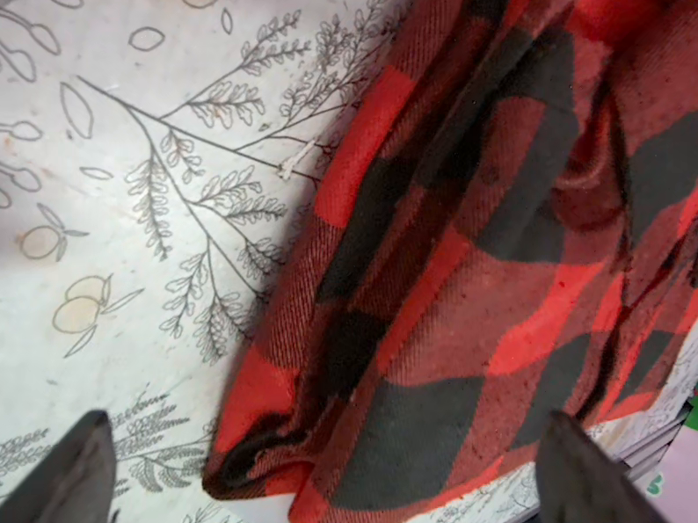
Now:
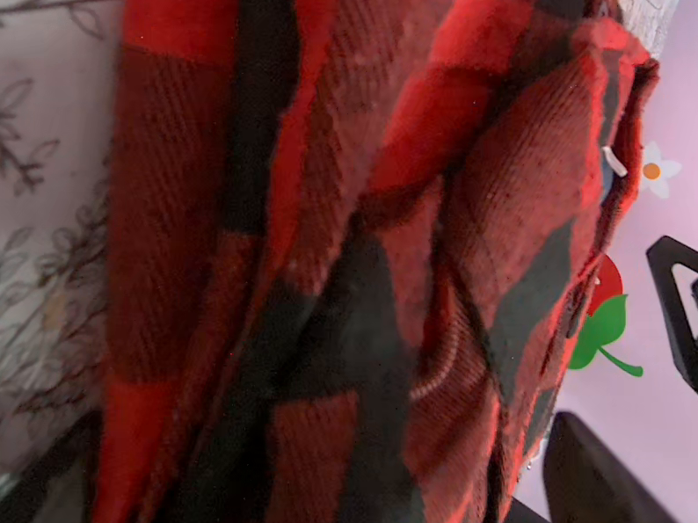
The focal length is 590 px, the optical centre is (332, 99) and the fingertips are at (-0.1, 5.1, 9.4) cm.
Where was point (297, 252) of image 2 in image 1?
[528, 10]
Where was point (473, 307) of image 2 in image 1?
[621, 133]
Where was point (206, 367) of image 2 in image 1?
[456, 72]
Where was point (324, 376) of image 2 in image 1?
[527, 90]
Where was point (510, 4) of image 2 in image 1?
out of view
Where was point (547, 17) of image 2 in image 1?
out of view
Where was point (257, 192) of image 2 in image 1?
out of view
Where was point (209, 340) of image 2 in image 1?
[460, 59]
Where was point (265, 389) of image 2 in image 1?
[494, 85]
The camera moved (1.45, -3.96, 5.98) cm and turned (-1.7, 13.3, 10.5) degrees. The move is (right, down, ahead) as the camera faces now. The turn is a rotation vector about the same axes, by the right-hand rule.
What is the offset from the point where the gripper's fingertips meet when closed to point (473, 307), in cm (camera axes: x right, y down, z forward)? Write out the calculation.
Same point in image 1: (621, 133)
Lens distortion: small
Without the rotation = (621, 133) rotated by (1.7, -13.3, -10.5) degrees = (466, 76)
Disparity in y = 76 - 307 = -231 px
Pixels from centre = 76 - 99 = -23 px
Depth = (focal length * move down - pixels from centre * move ahead) / disparity = (590 * (-3.96) - (-23) * 5.98) / (-231) = (-2336.4 - (-137.54)) / (-231) = -2198.86 / (-231) = 9.5 cm
Right of the camera ≈ 2.3 cm
Down from the camera ≈ 3.1 cm
From the fingertips = (right, down, depth) - fingertips = (2.3, 3.1, 9.5) - (-0.1, 5.1, 9.4) = (2.4, -2.0, 0.1) cm
Would closing now pinch that exact spot? maybe
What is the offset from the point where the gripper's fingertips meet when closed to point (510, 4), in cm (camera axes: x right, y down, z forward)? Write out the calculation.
Same point in image 1: out of view, so can't triangulate
Depth by eye ≈ 10.5 cm
Right of the camera = (x - centre x) * depth / focal length = (510 - 332) * 10.5 / 590 = 3.2 cm
Down from the camera = (y - centre y) * depth / focal length = (4 - 99) * 10.5 / 590 = -1.7 cm
From the fingertips = (right, down, depth) - fingertips = (3.2, -1.7, 10.5) - (-0.1, 5.1, 9.4) = (3.3, -6.8, 1.1) cm
Would closing now pinch that exact spot? no
